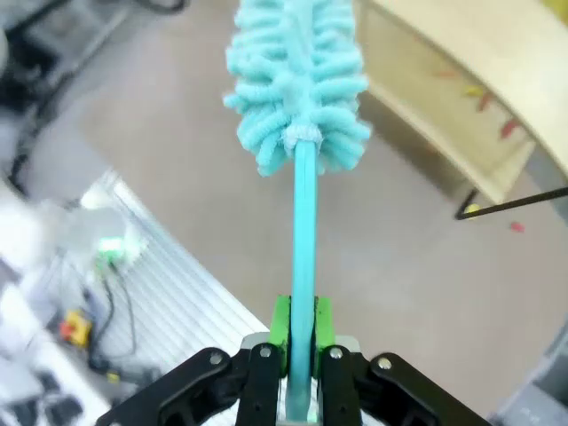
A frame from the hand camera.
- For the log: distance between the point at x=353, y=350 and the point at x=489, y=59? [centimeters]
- 26.8 cm.
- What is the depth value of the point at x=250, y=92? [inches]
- 6.1 in.
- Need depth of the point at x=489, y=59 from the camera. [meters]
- 0.215 m.
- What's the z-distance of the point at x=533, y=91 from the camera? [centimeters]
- 20.4 cm.
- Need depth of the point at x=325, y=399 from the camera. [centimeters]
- 8.9 cm.
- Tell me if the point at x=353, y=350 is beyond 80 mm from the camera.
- Yes.
